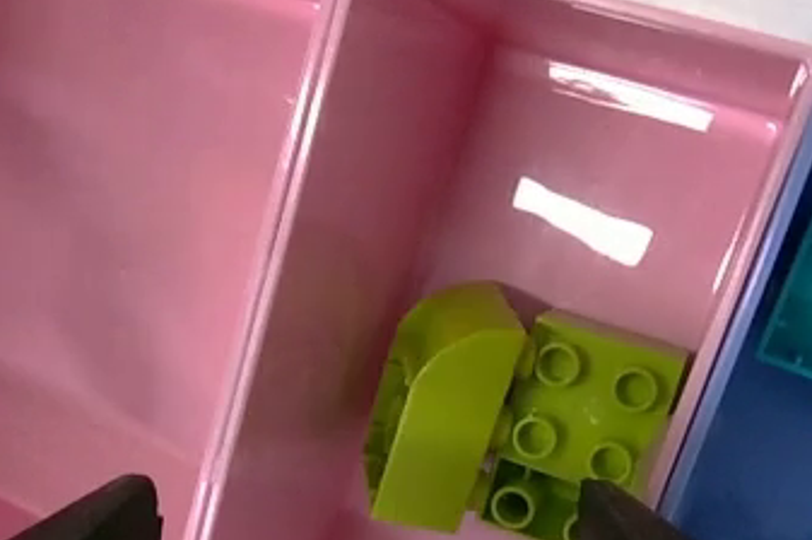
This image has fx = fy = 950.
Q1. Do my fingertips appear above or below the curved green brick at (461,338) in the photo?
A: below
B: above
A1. A

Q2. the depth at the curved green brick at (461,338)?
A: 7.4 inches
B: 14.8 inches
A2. A

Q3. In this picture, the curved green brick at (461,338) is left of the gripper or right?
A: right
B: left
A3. A

